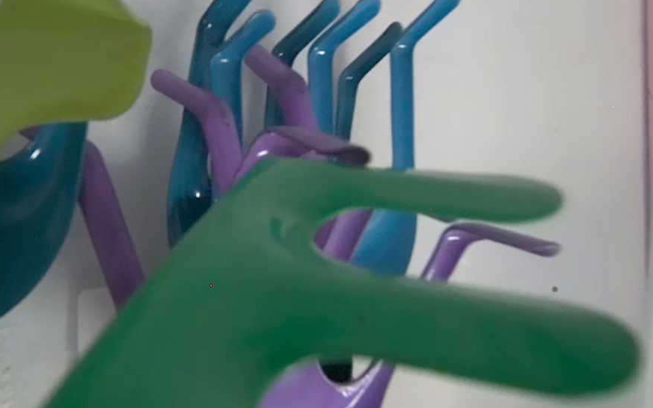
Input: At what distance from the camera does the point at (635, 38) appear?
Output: Around 34.8 centimetres
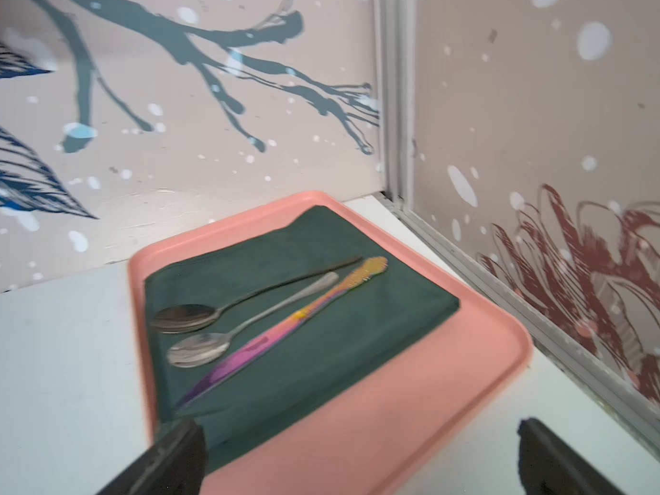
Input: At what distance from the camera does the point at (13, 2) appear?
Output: Around 36.9 centimetres
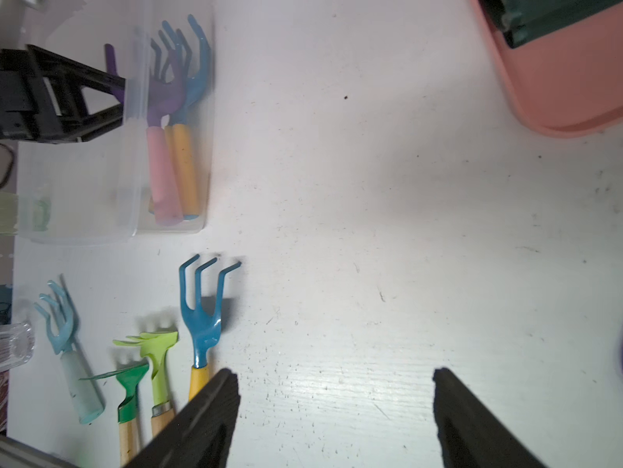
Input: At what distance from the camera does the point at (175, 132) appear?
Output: Around 28.2 centimetres
